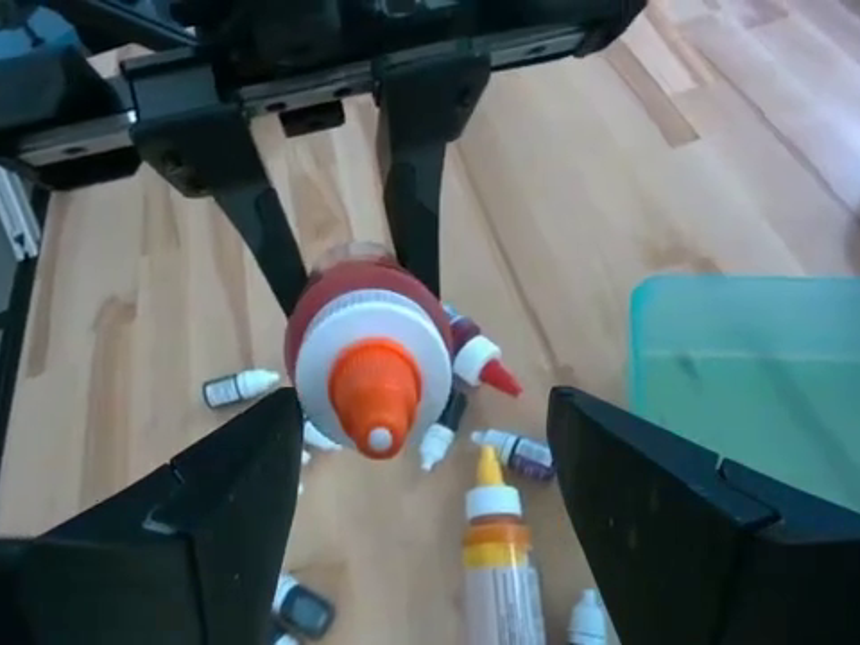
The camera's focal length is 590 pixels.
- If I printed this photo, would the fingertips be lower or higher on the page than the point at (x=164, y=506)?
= higher
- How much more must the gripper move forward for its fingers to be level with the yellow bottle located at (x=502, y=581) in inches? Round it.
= 4
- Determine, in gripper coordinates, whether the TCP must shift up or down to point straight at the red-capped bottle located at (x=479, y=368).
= down
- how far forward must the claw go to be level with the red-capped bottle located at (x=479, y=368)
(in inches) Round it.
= 8
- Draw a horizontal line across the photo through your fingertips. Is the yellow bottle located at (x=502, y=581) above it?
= no
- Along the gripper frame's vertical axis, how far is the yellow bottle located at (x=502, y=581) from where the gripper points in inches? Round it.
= down: 6
